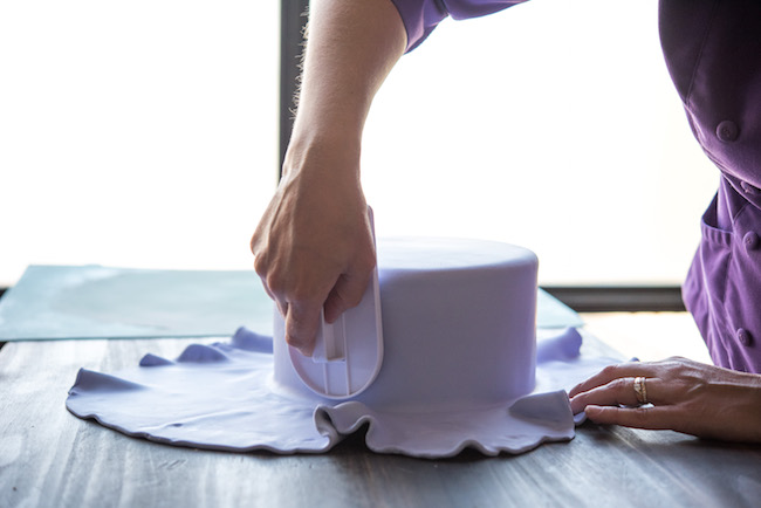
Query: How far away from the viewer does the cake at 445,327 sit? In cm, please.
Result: 95 cm
